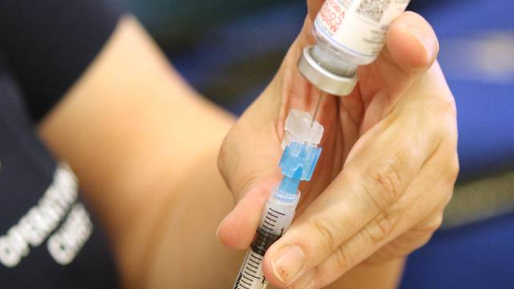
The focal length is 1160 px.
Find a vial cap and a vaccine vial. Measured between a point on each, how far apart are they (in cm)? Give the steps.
Vial cap: at (324, 75), depth ≈ 37.7 cm
Vaccine vial: at (358, 15), depth ≈ 36.0 cm
Offset across the image ≈ 1.8 cm
Depth offset = 37.7 - 36.0 = 1.7 cm
Total distance = √(offset across the image² + depth offset²) = √(1.8² + 1.7²) = 2.5 cm
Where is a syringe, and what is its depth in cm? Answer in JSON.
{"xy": [253, 259], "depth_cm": 40.7}
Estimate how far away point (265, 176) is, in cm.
40.2
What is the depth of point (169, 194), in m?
0.56
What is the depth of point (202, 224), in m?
0.51
